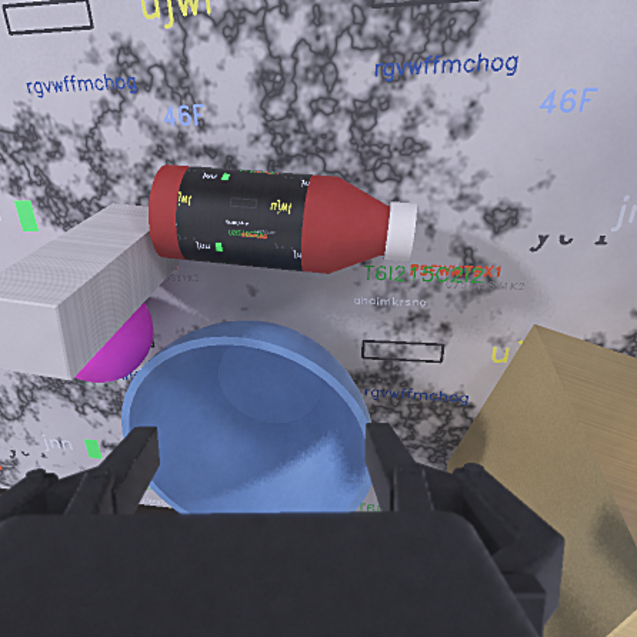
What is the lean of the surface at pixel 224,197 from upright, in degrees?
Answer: 50
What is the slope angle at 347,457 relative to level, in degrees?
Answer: 67
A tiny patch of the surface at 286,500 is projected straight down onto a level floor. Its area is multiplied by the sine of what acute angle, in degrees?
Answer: 19
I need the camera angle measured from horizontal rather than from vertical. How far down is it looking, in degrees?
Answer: 62
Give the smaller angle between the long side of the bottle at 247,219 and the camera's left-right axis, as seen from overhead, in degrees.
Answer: 4
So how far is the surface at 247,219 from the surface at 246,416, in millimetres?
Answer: 171
